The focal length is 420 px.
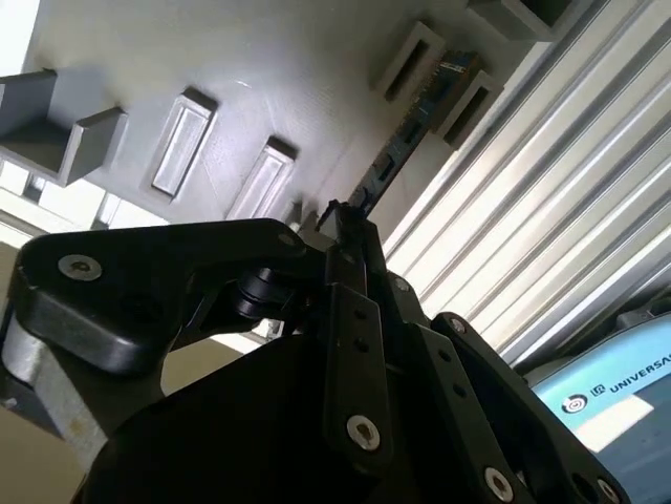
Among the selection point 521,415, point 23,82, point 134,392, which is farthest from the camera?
point 23,82

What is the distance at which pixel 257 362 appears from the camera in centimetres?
7.8

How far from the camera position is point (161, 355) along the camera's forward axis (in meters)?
0.07

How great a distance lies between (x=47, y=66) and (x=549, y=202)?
11.13 inches

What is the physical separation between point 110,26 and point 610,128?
10.45 inches

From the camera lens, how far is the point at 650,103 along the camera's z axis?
224mm

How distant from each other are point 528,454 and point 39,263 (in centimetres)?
9.9

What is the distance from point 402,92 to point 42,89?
0.17 metres

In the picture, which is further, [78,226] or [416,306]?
[78,226]

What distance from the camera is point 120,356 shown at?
6.5 centimetres

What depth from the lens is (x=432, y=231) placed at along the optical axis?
0.26m

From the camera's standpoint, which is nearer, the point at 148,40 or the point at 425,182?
the point at 148,40

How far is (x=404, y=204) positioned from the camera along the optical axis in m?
0.24

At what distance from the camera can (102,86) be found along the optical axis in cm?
20.5

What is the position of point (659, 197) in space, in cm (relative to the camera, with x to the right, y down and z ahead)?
(19.9, -3.3, 25.1)

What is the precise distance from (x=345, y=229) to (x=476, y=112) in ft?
0.34

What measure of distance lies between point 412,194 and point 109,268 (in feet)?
0.62

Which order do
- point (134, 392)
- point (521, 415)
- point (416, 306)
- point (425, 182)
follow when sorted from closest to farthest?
point (134, 392)
point (521, 415)
point (416, 306)
point (425, 182)

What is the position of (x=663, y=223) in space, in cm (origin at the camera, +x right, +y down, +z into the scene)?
(20.8, -1.8, 25.9)

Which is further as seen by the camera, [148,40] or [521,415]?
[148,40]

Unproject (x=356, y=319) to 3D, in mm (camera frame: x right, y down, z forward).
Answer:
(5, 15, 89)

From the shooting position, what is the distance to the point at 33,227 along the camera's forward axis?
250 mm

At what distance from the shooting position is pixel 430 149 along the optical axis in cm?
22.6
